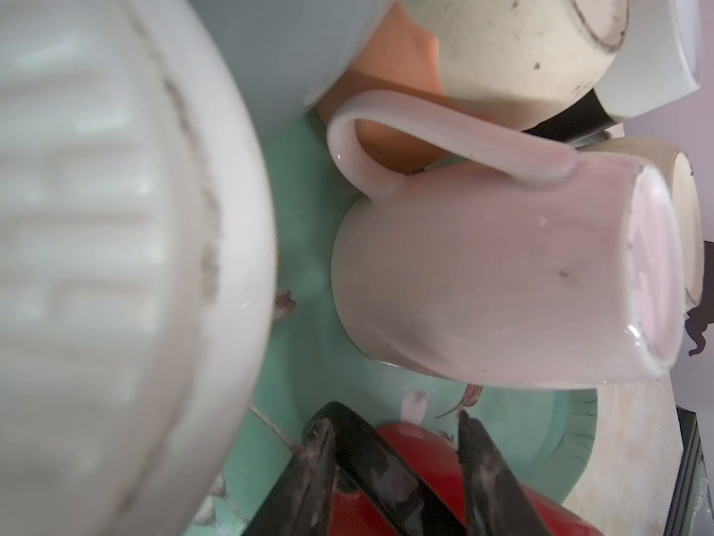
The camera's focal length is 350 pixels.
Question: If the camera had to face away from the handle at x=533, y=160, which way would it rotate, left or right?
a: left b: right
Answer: a

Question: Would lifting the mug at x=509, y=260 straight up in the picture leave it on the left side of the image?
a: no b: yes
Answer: a

